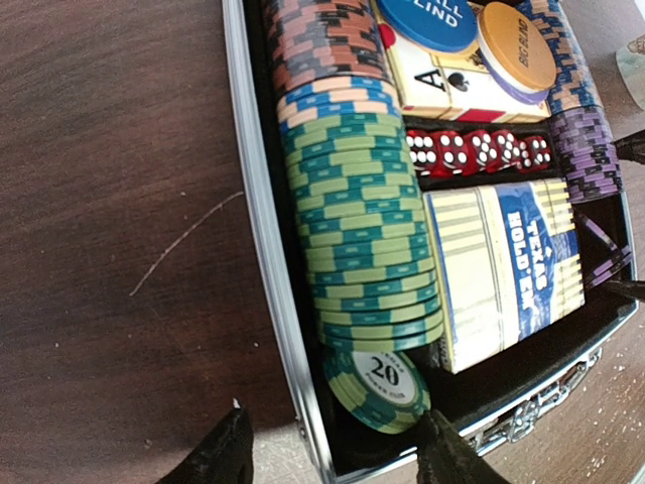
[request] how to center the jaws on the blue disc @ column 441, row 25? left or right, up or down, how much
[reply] right by 4.3 cm / up by 12.4 cm
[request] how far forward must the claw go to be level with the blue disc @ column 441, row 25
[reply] approx. 7.5 cm
